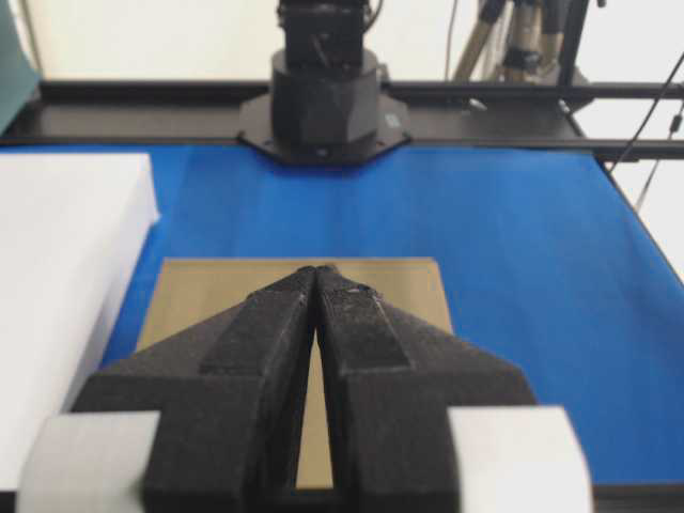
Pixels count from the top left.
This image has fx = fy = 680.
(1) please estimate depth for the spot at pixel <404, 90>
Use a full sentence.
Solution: In this image, the depth of the spot at pixel <404, 90> is roughly 31.9 in.
